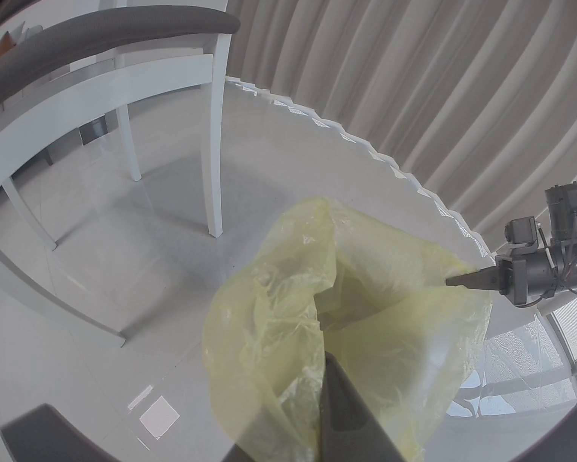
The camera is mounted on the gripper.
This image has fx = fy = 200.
depth diff point column 273, row 141 - point column 268, row 169: 15.8cm
depth diff point column 447, row 184 - point column 292, row 181: 23.5cm
depth of point column 392, row 103: 95.8cm
point column 427, row 204 distance from lens: 95.0cm
distance camera to point column 403, row 190: 95.3cm
est. distance point column 268, row 169 to point column 273, row 141: 24.7cm
